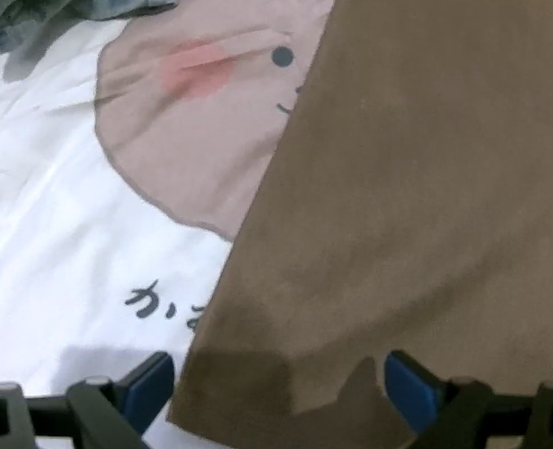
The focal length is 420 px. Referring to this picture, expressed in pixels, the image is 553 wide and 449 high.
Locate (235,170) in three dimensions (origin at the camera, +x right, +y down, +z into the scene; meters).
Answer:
(-0.021, -0.028, 0.213)

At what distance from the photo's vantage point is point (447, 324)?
202mm

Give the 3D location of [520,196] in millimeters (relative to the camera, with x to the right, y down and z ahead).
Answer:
(148, -20, 222)

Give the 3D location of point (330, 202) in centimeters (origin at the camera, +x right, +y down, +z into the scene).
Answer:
(2.7, -1.1, 20.7)

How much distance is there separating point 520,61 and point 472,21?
0.144ft

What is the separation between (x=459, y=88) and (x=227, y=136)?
0.143 meters

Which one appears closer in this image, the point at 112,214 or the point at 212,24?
the point at 112,214

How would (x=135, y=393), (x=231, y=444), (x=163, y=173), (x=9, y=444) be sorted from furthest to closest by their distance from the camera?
(x=163, y=173) → (x=231, y=444) → (x=135, y=393) → (x=9, y=444)

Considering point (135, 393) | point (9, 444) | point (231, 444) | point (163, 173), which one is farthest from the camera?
point (163, 173)

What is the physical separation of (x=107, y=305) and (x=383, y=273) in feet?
0.456

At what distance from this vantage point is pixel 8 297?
188 millimetres

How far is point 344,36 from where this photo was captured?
0.228 meters

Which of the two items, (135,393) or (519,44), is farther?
(519,44)

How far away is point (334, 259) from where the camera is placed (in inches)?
7.88

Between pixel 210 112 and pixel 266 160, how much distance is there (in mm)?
42

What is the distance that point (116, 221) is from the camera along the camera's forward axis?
20.2cm

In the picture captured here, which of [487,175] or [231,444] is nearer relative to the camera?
[231,444]

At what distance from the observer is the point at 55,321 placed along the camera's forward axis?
0.619 feet

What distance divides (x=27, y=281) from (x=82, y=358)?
2.00 inches

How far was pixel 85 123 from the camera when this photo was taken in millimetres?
213

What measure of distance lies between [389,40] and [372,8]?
0.027 m

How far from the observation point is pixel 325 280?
19.8 centimetres

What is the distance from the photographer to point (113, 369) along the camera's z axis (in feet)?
0.614
